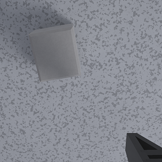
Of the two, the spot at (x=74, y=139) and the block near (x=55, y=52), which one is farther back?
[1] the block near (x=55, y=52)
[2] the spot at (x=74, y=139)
2
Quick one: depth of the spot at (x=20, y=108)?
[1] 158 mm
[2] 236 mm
1
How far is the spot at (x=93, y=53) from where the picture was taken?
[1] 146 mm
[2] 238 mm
1
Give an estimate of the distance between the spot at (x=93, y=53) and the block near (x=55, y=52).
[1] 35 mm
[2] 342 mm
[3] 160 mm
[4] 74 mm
1
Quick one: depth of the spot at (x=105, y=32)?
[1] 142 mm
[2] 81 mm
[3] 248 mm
1
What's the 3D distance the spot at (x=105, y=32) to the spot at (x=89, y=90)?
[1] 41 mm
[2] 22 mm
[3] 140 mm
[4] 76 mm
1
